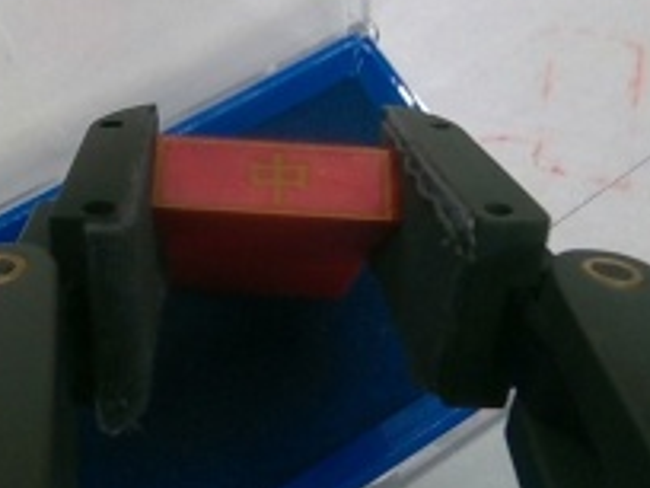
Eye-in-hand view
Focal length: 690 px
the spot at pixel 186,100 or the spot at pixel 412,269 nearer to camera
spot at pixel 412,269
the spot at pixel 304,87 or the spot at pixel 103,342 nearer to camera
spot at pixel 103,342
the spot at pixel 90,81 or the spot at pixel 387,208 nearer to camera
spot at pixel 387,208
Quick one: depth of the spot at pixel 180,279? (in cm)
11.8
Any idea how far the spot at pixel 387,208 is from the spot at pixel 90,81? (in cm)
9.8
